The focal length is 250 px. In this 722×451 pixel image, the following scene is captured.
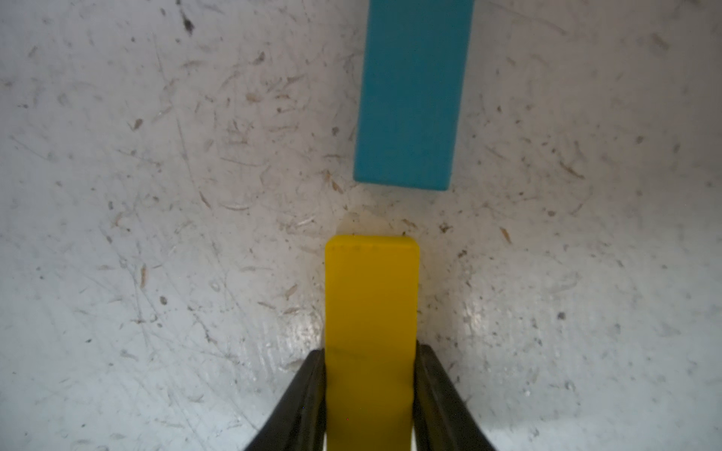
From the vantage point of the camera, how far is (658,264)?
0.277ft

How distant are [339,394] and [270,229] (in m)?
0.058

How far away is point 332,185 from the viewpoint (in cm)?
9.0

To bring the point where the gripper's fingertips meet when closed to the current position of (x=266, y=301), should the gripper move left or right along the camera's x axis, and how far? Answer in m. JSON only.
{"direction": "left", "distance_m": 0.037}

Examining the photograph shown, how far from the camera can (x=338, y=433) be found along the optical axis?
85mm

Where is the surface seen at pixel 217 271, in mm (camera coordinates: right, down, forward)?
(-55, 17, 97)

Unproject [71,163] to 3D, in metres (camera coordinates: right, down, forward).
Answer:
(-0.112, -0.022, 0.097)

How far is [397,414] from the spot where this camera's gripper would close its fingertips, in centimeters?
1.8

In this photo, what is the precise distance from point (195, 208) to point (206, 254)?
0.055ft

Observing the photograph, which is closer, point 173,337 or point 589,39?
point 589,39

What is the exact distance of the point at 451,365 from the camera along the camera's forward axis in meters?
0.095

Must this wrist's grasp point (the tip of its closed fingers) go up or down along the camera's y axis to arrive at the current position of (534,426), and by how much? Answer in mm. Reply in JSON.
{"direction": "down", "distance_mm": 20}

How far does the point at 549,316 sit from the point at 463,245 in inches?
1.51

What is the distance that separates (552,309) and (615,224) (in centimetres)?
3.3

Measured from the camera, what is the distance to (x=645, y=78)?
7.9 cm

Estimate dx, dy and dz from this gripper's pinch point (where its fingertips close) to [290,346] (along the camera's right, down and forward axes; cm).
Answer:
(-2.8, -0.6, 0.3)

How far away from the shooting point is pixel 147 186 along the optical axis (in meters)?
0.096

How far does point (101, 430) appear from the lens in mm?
108

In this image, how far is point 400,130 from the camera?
7.4 centimetres

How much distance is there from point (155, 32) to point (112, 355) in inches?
4.67

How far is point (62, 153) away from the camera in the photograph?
97 millimetres

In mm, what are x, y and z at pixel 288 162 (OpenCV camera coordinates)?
(-26, -20, 90)

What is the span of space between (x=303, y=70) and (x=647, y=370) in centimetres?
15.4

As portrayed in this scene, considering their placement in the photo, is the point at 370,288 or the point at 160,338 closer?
the point at 370,288
